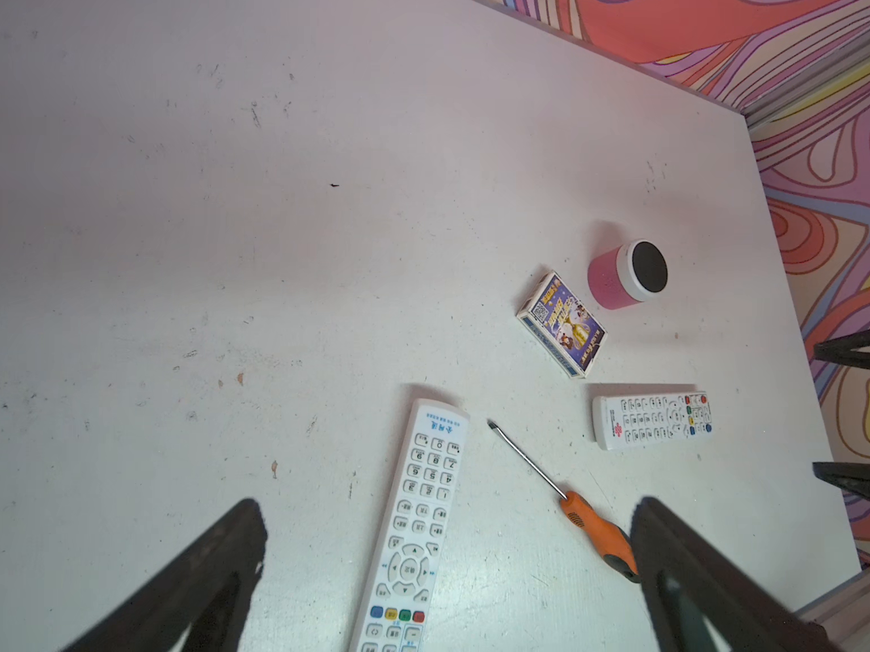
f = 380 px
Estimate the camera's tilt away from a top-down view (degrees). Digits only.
26
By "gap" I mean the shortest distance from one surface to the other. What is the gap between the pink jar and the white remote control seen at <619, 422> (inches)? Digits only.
4
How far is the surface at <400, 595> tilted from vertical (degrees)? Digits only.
87
